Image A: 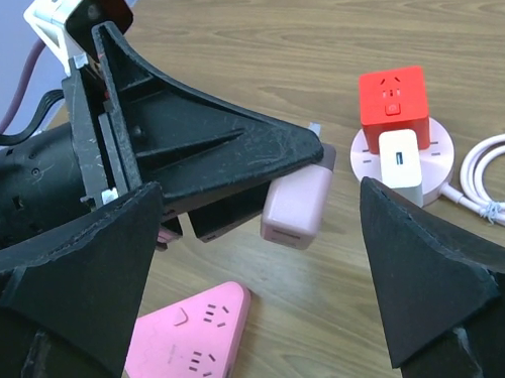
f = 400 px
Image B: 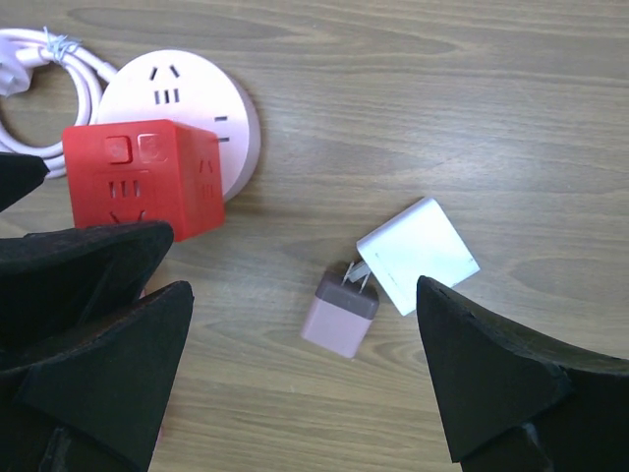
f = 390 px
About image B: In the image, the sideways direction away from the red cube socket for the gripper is right.
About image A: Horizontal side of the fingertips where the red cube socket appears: right
